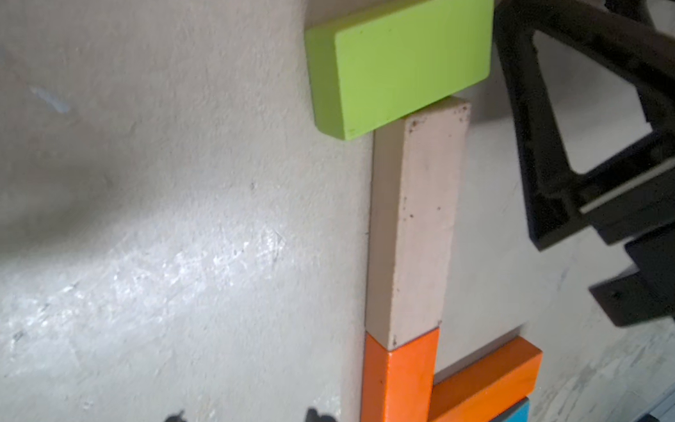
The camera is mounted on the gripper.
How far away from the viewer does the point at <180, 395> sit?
13.3 cm.
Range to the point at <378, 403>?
19.0 cm.
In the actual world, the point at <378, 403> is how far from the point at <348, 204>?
8.9 cm.
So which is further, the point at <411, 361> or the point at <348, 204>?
The point at <411, 361>.
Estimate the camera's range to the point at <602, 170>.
15.0 cm.
